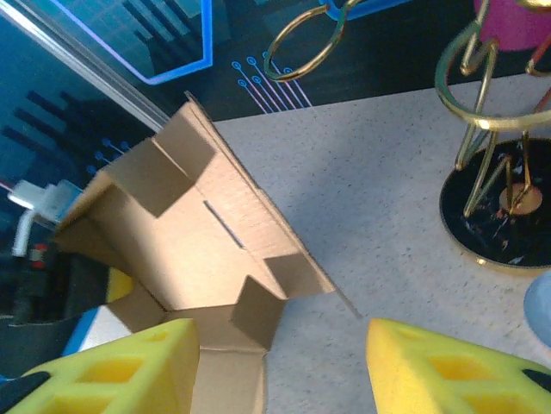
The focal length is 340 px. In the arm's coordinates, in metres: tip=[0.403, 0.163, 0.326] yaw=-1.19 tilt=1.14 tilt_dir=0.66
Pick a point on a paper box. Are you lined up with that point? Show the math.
Paper box: at (175, 215)
Where the gripper would land if lowered vertically: (457, 407)
Gap right in the picture ≈ -0.121 m
Gap up in the picture ≈ 0.112 m
Picture right, in the arm's axes = (cos(yaw), sin(yaw)) = (cos(-1.19), sin(-1.19)) = (0.372, -0.928)
Picture up, in the arm's axes = (-sin(yaw), cos(yaw)) = (0.928, 0.372)
Move = gap right × picture right + gap up × picture up = -0.121 × (0.372, -0.928) + 0.112 × (0.928, 0.372) = (0.059, 0.154) m
New position = tip + move = (0.403, 0.163) + (0.059, 0.154) = (0.462, 0.317) m
Length of the move = √(0.059² + 0.154²) = 0.165 m
Lined up (within 0.02 m)? 0.165 ≥ 0.02, so no
